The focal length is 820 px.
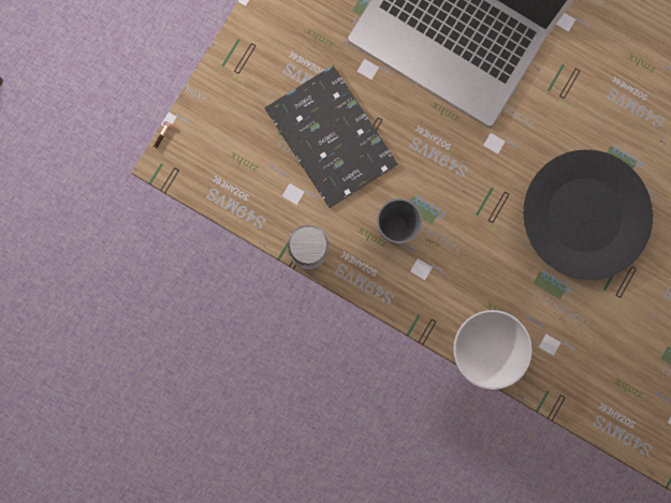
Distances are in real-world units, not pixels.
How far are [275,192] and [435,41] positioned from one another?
39.2cm

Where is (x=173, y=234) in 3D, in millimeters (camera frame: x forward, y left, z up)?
(2238, 444, 47)

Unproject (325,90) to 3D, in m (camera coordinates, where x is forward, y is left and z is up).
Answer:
(1.439, 0.017, 0.284)

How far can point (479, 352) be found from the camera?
141.8 cm

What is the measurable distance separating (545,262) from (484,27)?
43.2cm

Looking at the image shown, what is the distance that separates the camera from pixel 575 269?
55.97 inches

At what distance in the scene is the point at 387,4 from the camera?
1.45 metres

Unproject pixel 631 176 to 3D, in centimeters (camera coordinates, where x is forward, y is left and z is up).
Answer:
(143.4, -52.3, 13.3)

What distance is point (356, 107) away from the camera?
1.44 m

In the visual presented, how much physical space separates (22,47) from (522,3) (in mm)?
1466

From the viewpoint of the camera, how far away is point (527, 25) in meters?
1.46

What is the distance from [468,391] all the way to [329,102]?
1.09 metres

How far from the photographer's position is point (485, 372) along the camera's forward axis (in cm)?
141.0

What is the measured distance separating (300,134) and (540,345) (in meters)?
0.56

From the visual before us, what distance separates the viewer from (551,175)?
1.44 metres

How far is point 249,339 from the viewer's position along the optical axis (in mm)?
2224

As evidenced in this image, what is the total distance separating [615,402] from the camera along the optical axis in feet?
4.67
